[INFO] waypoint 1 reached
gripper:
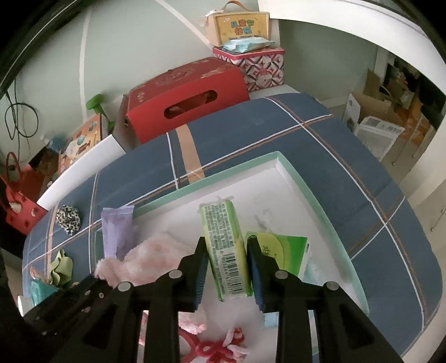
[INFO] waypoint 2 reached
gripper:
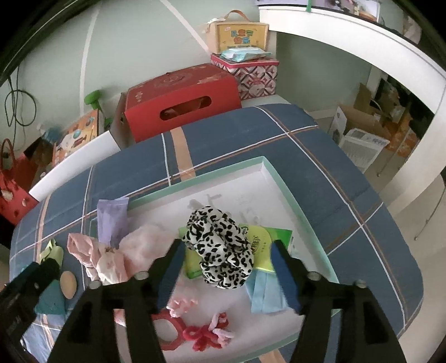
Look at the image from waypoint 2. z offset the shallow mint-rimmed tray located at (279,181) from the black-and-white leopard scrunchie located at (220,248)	7.7 cm.
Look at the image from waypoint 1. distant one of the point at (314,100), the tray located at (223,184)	The point at (314,100).
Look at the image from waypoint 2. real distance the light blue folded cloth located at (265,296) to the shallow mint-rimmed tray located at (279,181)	14.6 cm.
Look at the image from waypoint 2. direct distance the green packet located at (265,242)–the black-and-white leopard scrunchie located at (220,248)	4.9 cm.
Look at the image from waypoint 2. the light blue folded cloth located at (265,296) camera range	15.5 cm.
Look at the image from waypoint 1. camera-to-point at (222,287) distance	9.6 cm.
